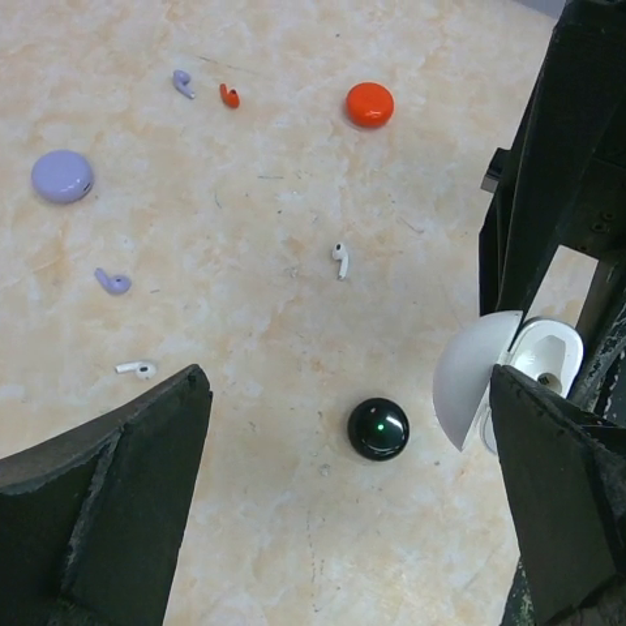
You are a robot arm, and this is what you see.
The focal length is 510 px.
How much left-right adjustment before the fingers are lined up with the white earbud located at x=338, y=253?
Left by 0.4 in.
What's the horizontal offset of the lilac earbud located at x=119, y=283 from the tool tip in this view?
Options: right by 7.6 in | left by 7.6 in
left by 7.6 in
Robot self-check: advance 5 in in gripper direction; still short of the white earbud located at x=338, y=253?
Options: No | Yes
Yes
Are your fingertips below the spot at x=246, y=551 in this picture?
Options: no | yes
no
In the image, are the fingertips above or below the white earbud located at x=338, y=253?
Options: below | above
below
